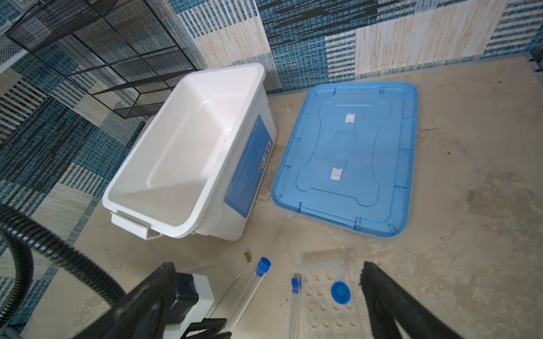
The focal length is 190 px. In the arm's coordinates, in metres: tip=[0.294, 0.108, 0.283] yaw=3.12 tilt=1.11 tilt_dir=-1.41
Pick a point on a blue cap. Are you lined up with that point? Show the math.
Blue cap: pixel (340, 288)
Spot straight below the gripper: (326, 298)
Gap right in the picture: about 0.030 m
Gap up in the picture: about 0.001 m
Picture right, in the arm's axes = (cos(yaw), sin(yaw)) = (cos(3.12), sin(3.12)) = (-1.000, 0.022)
Picture up, in the arm's axes = (-sin(yaw), cos(yaw)) = (-0.022, -1.000)
Move = gap right * picture right + gap up * picture up = 0.030 * (-1.000, 0.022) + 0.001 * (-0.022, -1.000) = (-0.030, 0.000) m
Goal = tip + move = (0.294, 0.108) + (-0.030, 0.000) = (0.264, 0.108) m
Length of the move = sqrt((-0.030)^2 + 0.000^2) = 0.030 m
Lined up (within 0.02 m)? 0.030 >= 0.02, so no
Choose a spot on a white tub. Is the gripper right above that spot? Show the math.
White tub: pixel (168, 194)
Spot straight below the gripper: (326, 298)
Gap right in the picture: about -0.315 m
Gap up in the picture: about 0.194 m
Picture right, in the arm's axes = (cos(yaw), sin(yaw)) = (cos(3.12), sin(3.12)) = (-1.000, 0.022)
Picture up, in the arm's axes = (-sin(yaw), cos(yaw)) = (-0.022, -1.000)
Move = gap right * picture right + gap up * picture up = -0.315 * (-1.000, 0.022) + 0.194 * (-0.022, -1.000) = (0.311, -0.201) m
Goal = tip + move = (0.294, 0.108) + (0.311, -0.201) = (0.605, -0.093) m
Length of the move = sqrt(0.311^2 + (-0.201)^2) = 0.370 m
Lined up (within 0.02 m)? 0.370 >= 0.02, so no
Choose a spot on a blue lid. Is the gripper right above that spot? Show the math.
Blue lid: pixel (344, 178)
Spot straight below the gripper: (326, 298)
Gap right in the picture: about 0.068 m
Gap up in the picture: about 0.186 m
Picture right, in the arm's axes = (cos(yaw), sin(yaw)) = (cos(3.12), sin(3.12)) = (-1.000, 0.022)
Picture up, in the arm's axes = (-sin(yaw), cos(yaw)) = (-0.022, -1.000)
Move = gap right * picture right + gap up * picture up = 0.068 * (-1.000, 0.022) + 0.186 * (-0.022, -1.000) = (-0.072, -0.185) m
Goal = tip + move = (0.294, 0.108) + (-0.072, -0.185) = (0.222, -0.077) m
Length of the move = sqrt((-0.072)^2 + (-0.185)^2) = 0.199 m
Lined up (within 0.02 m)? 0.199 >= 0.02, so no
